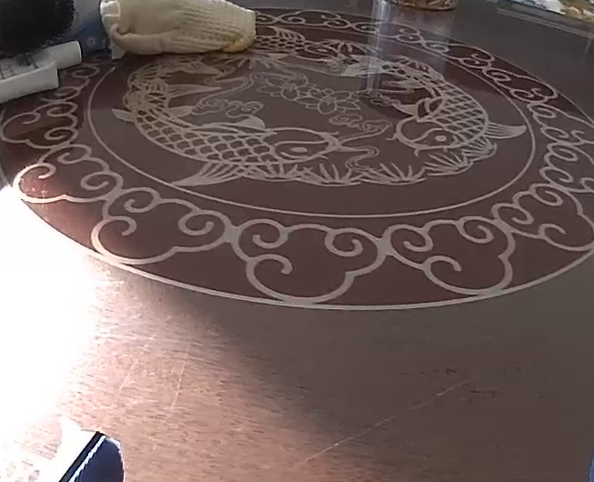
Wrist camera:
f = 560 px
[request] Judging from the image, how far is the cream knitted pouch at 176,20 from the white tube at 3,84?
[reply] ~11.6 centimeters
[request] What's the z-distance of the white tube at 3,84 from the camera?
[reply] ~28.4 centimeters
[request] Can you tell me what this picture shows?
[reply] It shows a shiny brown tabletop with a large round fish-and-scroll design, a cream knitted item and a white tube near the back, and bright light glaring on the left.
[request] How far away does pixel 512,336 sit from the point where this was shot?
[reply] ~18.2 centimeters
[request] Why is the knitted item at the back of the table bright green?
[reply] It isn't green; the knitted item is cream-coloured.
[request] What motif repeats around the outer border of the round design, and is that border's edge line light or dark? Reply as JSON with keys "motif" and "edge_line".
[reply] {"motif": "curling cloud-like scrolls", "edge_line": "light"}
